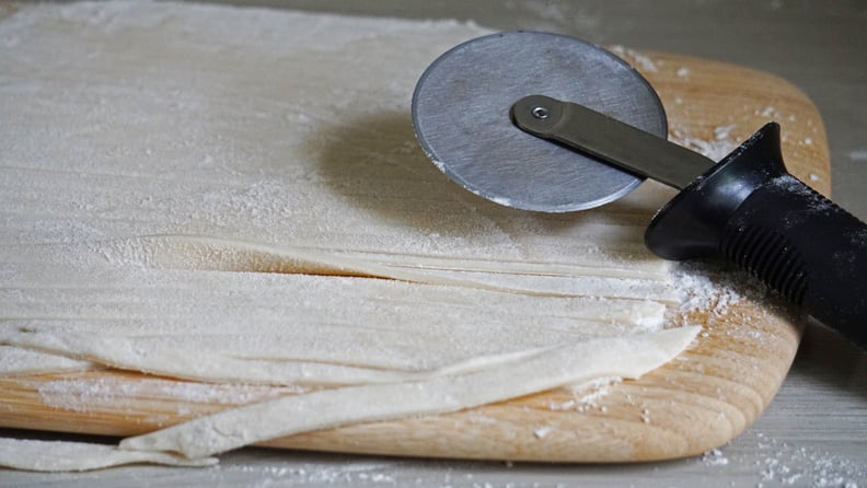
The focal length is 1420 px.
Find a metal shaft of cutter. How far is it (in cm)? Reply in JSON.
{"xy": [610, 139], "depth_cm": 44.5}
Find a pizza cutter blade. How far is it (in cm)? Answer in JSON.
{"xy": [511, 152], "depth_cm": 44.8}
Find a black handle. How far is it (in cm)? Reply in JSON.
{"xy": [772, 234], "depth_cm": 42.4}
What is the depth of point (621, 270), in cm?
44.6
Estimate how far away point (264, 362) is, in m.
0.41
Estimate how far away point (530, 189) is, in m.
0.44
